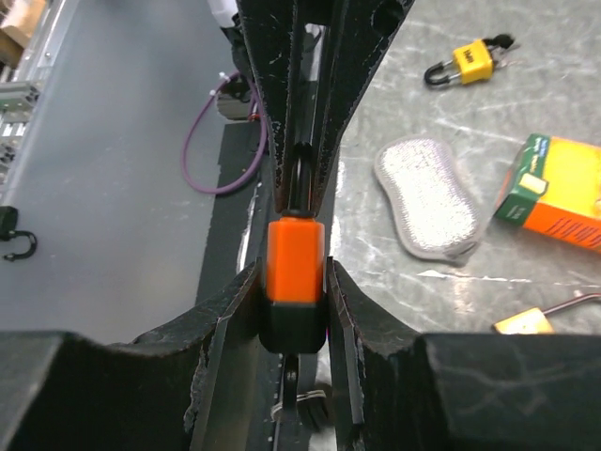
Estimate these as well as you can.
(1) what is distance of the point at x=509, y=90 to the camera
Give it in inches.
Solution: 17.8 inches
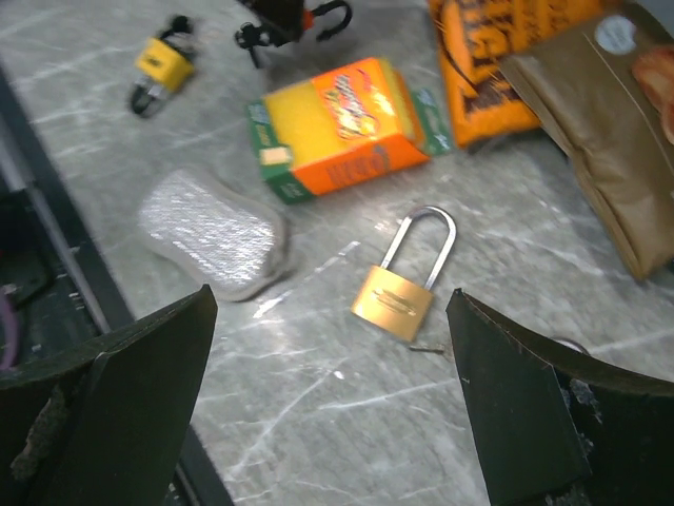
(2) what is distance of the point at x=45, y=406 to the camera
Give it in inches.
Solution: 2.6 inches
